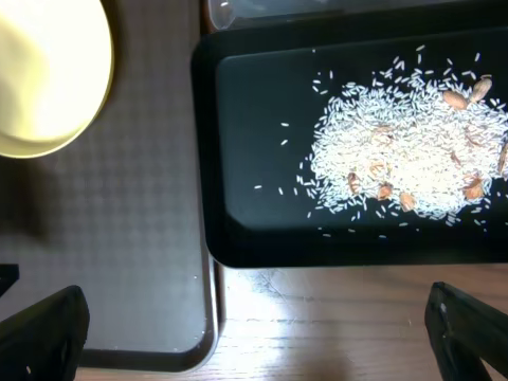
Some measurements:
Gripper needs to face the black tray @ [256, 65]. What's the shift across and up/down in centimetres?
Right by 0.4 centimeters and up by 4.6 centimeters

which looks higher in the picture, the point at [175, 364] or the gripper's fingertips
The gripper's fingertips

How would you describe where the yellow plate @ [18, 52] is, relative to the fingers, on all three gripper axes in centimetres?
Left by 21.8 centimeters, up by 5.5 centimeters and forward by 26.9 centimeters

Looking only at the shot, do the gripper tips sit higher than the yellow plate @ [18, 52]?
No

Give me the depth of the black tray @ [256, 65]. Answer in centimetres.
29.4 centimeters

